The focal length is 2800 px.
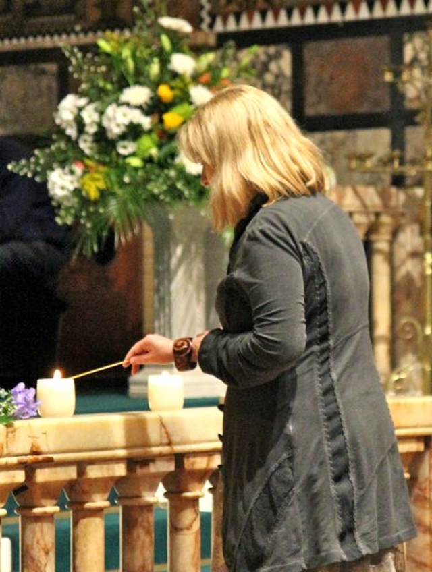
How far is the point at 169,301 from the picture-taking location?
47.9 feet

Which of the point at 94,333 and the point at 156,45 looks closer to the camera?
the point at 156,45

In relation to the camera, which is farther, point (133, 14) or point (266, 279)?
point (133, 14)

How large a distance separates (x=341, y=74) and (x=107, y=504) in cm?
1037

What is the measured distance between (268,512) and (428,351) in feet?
29.0

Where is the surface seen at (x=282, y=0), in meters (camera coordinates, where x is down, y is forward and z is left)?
(-1.76, 17.23, -0.41)

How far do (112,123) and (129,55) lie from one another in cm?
57

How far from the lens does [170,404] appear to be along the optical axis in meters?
7.20

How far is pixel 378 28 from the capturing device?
55.2ft

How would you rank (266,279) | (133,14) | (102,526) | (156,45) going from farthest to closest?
1. (133,14)
2. (156,45)
3. (102,526)
4. (266,279)

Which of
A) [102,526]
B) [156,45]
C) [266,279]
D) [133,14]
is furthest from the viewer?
[133,14]

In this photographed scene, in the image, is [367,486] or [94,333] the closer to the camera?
[367,486]

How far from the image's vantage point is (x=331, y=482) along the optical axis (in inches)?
231

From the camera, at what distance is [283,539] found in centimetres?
579

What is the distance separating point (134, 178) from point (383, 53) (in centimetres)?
381

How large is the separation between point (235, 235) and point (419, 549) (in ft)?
6.76

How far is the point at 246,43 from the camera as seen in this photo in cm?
1750

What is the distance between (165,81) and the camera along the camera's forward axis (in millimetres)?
13602

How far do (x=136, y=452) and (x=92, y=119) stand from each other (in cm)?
672

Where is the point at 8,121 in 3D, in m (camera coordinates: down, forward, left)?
(-1.11, 18.84, 1.40)

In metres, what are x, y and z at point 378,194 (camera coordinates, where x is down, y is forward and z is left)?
(-0.52, 15.95, -0.93)

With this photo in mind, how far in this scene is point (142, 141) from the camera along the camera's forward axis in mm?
13281

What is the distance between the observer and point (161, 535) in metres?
9.31
